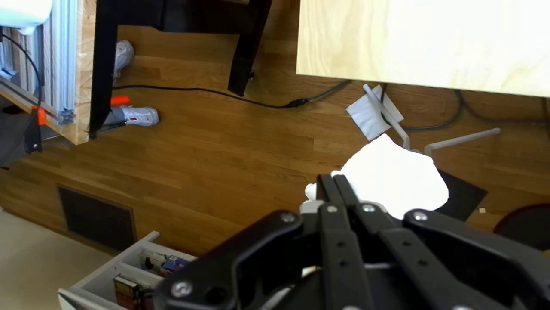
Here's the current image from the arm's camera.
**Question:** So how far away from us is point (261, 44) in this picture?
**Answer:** 1.38 metres

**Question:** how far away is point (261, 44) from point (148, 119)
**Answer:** 0.72 metres

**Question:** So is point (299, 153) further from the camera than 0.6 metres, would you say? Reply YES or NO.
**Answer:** YES

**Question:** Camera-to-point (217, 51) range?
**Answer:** 1.47 metres

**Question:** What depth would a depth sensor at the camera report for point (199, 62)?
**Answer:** 1.53 metres

